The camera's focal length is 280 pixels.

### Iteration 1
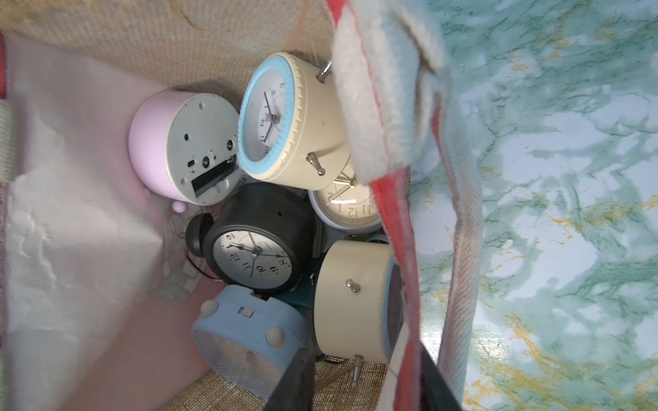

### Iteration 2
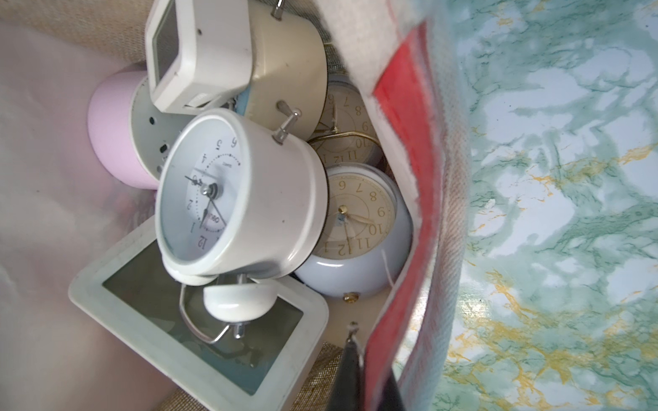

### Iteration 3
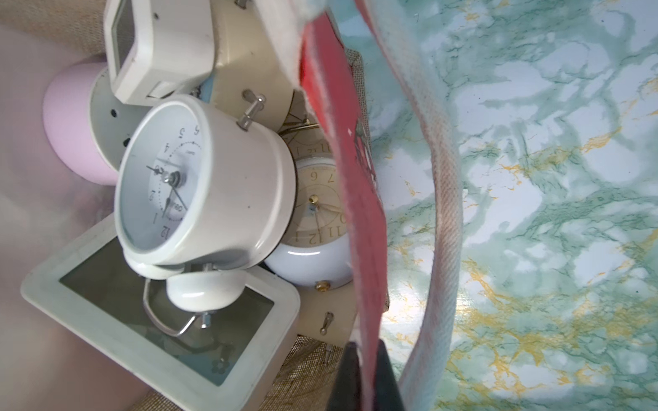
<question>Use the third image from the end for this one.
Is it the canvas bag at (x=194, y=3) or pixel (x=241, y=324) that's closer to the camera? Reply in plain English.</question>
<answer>The canvas bag at (x=194, y=3) sits closer.</answer>
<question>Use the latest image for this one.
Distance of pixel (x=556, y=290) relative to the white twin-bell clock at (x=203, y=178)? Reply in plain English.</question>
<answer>My estimate is 12.8 inches.</answer>
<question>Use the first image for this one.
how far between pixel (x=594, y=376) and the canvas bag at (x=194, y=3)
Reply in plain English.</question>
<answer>I'd say 15.4 inches.</answer>
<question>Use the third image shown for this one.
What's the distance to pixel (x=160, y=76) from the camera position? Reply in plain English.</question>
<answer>Maybe 6.0 inches.</answer>
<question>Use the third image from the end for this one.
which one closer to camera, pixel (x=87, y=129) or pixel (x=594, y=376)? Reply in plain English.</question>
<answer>Pixel (x=87, y=129).</answer>
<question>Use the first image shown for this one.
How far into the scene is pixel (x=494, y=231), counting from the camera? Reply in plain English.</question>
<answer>Somewhere near 10.5 inches.</answer>
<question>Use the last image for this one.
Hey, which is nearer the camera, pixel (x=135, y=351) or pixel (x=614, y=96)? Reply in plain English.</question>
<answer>Pixel (x=135, y=351) is closer.</answer>
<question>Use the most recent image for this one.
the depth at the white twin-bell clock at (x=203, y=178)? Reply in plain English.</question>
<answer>It's 4.9 inches away.</answer>
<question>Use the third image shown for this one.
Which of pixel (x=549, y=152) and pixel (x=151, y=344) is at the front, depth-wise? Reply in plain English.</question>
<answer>The nearer one is pixel (x=151, y=344).</answer>
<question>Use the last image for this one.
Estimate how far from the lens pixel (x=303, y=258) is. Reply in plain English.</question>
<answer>Looks like 7.0 inches.</answer>
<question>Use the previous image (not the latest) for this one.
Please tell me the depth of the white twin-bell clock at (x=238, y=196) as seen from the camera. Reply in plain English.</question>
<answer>Somewhere near 4.9 inches.</answer>
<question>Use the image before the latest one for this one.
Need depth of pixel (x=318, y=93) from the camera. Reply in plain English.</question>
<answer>That's 7.0 inches.</answer>
